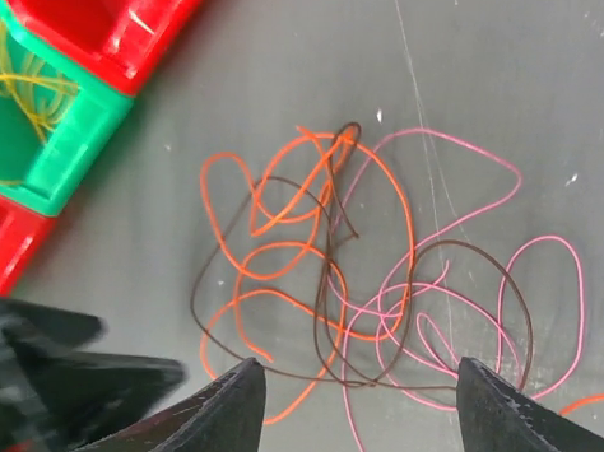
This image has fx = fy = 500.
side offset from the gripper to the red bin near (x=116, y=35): 6.1 in to the left.
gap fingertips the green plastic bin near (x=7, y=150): 14.8 in.
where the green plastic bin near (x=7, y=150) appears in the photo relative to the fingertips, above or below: Above.
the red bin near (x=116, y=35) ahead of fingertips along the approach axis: 9.6 in.
